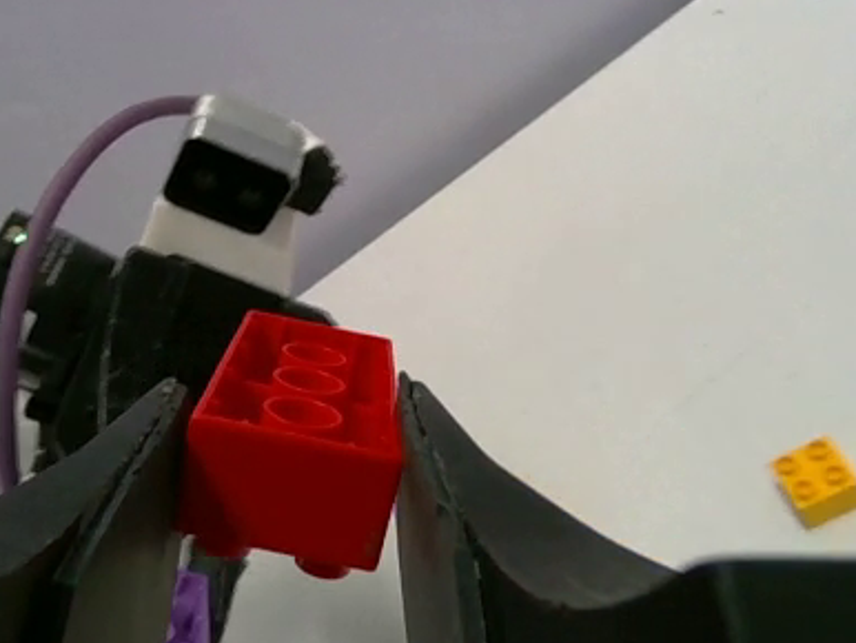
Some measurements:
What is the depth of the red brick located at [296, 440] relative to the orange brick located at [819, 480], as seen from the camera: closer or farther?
closer
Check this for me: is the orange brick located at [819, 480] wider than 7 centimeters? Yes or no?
no
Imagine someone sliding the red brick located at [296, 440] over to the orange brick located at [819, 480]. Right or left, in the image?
right
